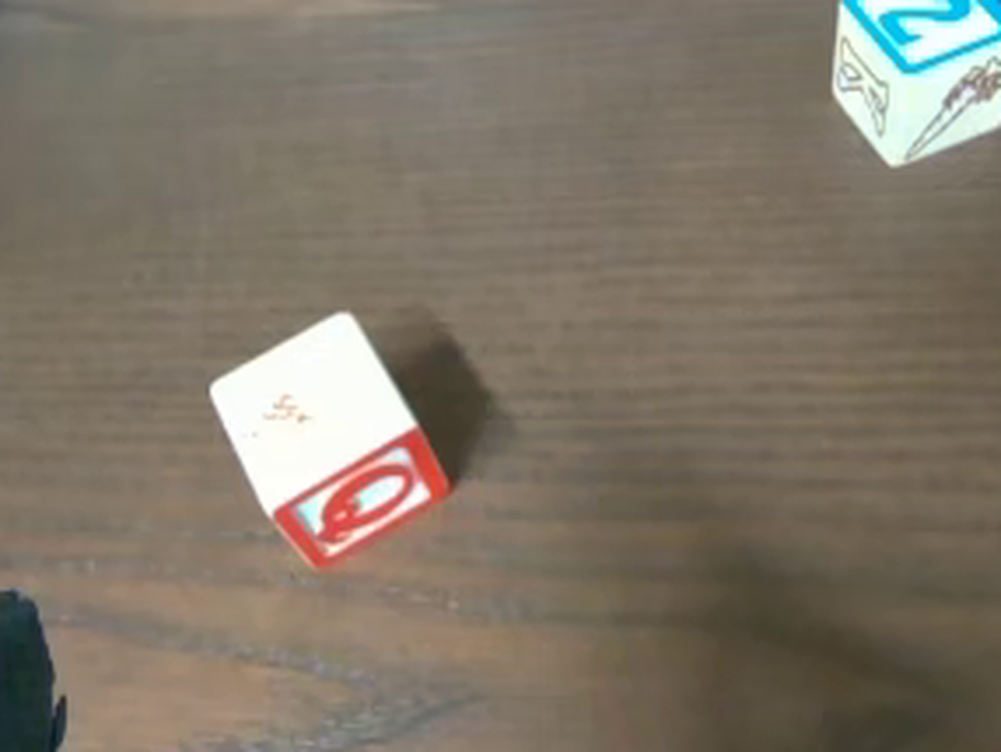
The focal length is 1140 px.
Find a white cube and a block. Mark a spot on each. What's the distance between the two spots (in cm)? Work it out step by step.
White cube: pixel (929, 43), depth ≈ 23.8 cm
Block: pixel (323, 428), depth ≈ 20.6 cm
Difference in the image plane ≈ 14.2 cm
Depth difference = 23.8 − 20.6 = 3.2 cm
Distance = √(difference in the image plane² + depth difference²) = √(14.2² + 3.2²) = 14.6 cm
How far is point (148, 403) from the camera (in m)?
0.244
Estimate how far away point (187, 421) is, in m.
0.241
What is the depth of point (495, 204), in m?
0.266
